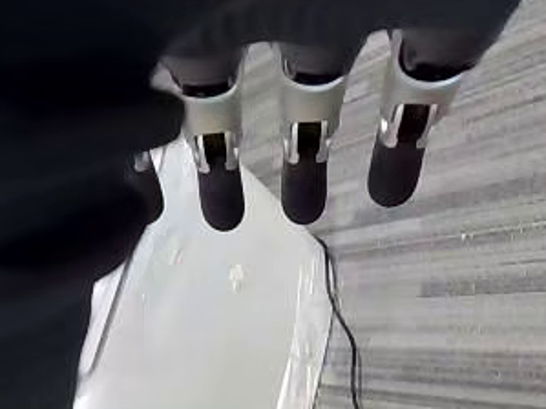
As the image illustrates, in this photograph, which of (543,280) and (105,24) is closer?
(105,24)

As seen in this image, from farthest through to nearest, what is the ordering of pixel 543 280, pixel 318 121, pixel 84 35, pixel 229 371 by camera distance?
pixel 229 371 → pixel 543 280 → pixel 318 121 → pixel 84 35

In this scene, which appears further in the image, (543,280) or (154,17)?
(543,280)

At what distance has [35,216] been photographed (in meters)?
0.060

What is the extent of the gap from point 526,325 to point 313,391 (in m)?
0.355

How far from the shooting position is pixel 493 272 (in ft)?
2.652

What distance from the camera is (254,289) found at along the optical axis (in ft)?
3.068

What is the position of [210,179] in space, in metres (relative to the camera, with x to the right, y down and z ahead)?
(-0.020, -0.007, 0.183)

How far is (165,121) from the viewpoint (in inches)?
2.66

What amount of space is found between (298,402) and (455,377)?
26.4cm

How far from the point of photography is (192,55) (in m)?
0.083

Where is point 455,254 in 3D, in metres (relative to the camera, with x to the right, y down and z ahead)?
(0.261, 0.076, 0.863)

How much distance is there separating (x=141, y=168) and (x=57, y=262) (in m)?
0.025

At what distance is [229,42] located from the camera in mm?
79

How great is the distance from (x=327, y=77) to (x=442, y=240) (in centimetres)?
78.1

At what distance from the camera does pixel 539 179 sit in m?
0.818

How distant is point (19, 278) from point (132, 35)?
2.8 centimetres

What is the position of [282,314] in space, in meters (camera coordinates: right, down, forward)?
(0.016, 0.183, 0.949)

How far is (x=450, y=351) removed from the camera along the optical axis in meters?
0.802

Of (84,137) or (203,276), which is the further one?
(203,276)

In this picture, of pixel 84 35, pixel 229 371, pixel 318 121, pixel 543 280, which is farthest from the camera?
pixel 229 371

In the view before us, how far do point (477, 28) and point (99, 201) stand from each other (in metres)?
0.060

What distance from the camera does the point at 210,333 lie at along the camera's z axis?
0.877 meters
